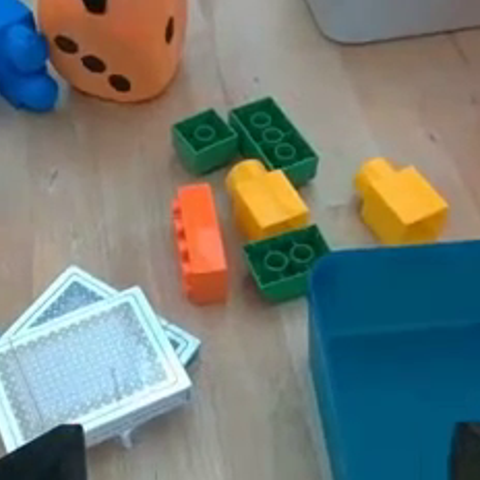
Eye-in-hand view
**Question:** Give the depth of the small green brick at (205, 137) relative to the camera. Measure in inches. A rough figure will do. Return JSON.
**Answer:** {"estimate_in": 17}

